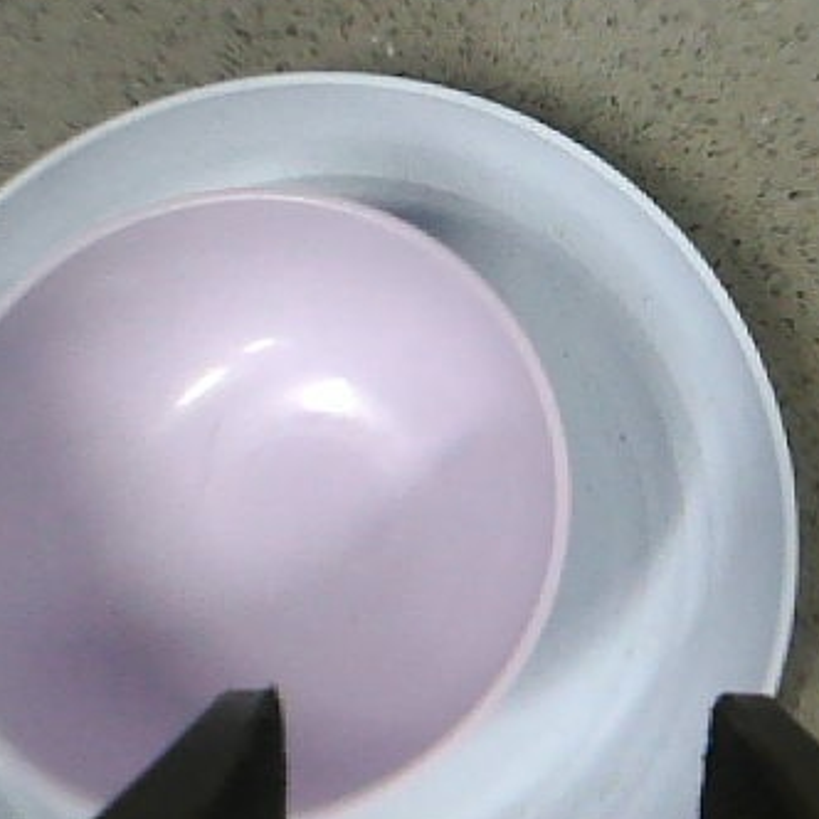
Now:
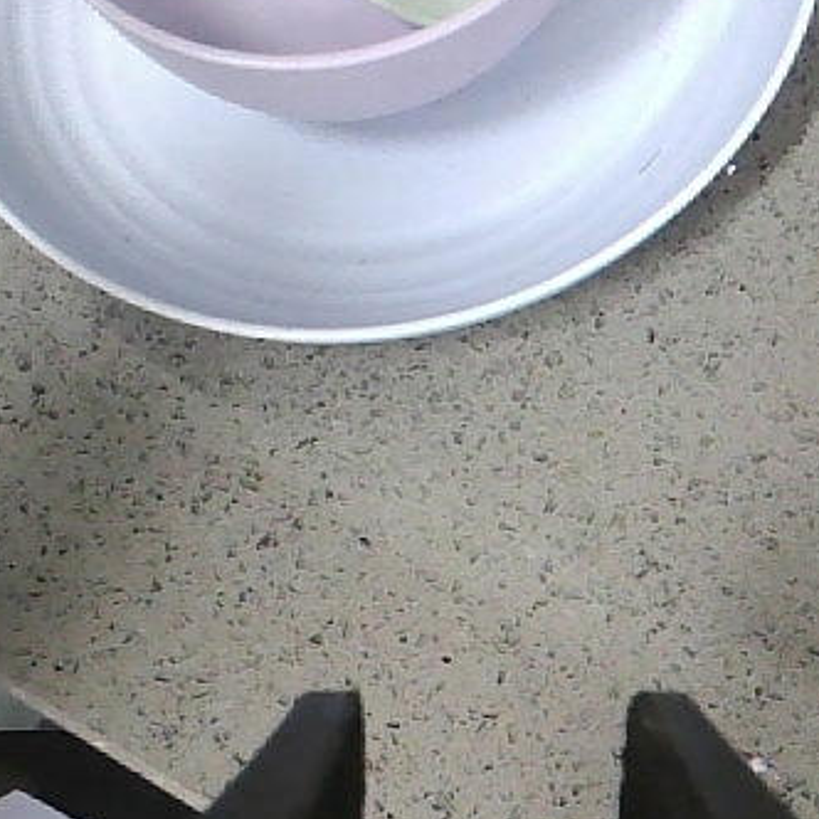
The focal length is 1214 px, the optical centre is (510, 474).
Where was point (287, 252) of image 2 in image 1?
out of view
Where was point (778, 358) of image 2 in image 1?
out of view
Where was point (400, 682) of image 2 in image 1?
out of view
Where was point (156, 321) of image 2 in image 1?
out of view
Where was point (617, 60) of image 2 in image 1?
[574, 672]
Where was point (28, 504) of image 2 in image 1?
out of view
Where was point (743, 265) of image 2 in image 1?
out of view
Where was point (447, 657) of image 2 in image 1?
out of view
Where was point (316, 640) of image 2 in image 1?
out of view
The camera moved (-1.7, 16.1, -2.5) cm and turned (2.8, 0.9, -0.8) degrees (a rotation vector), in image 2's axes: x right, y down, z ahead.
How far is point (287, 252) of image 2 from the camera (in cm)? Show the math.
Match in image 1: out of view, so can't triangulate
Depth by eye ≈ 28.8 cm
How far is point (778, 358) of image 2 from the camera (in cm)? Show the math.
Match in image 1: out of view, so can't triangulate
Depth by eye ≈ 28.0 cm
